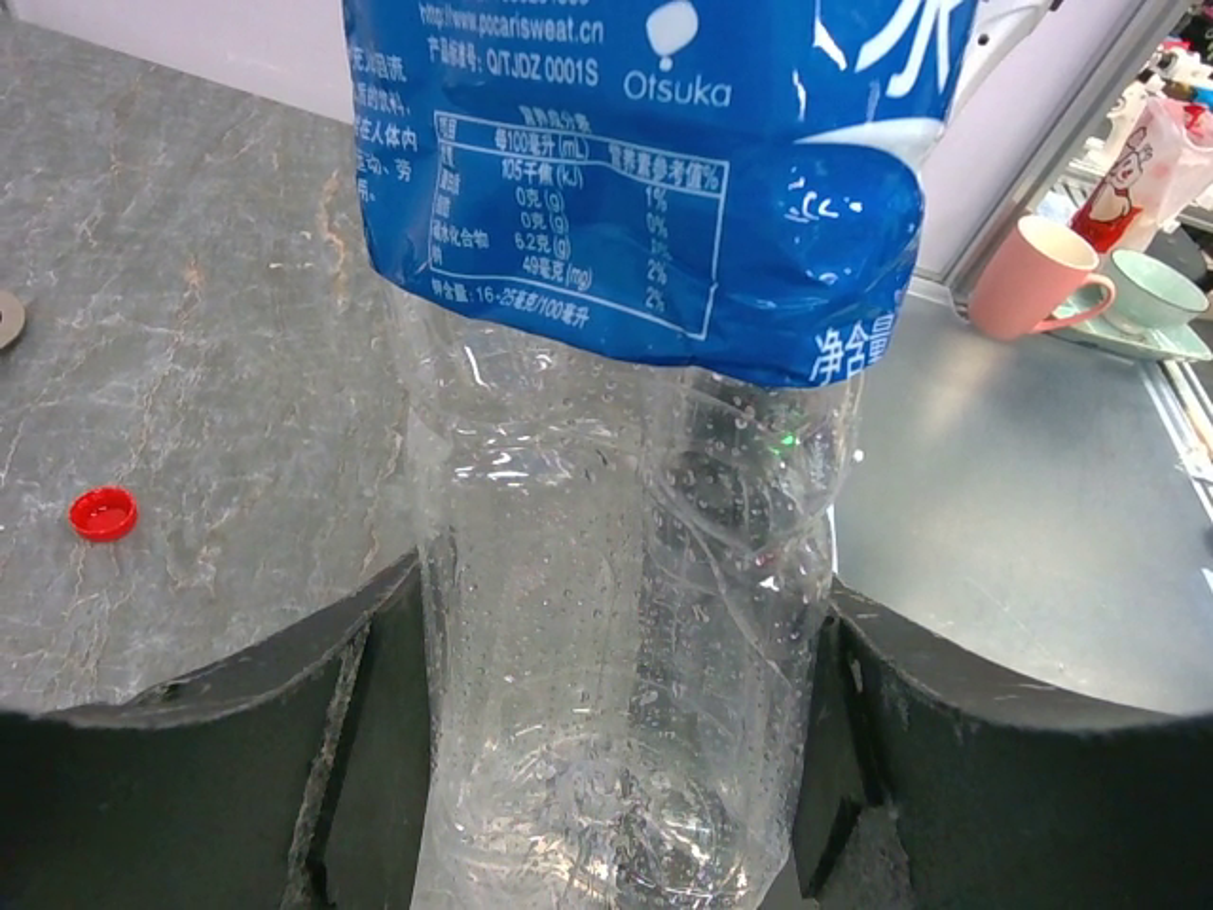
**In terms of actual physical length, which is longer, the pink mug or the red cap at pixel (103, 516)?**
the pink mug

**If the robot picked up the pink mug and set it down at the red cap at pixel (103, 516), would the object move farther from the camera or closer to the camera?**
closer

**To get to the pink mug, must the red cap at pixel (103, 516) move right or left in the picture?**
right

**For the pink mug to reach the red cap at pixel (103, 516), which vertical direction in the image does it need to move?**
down

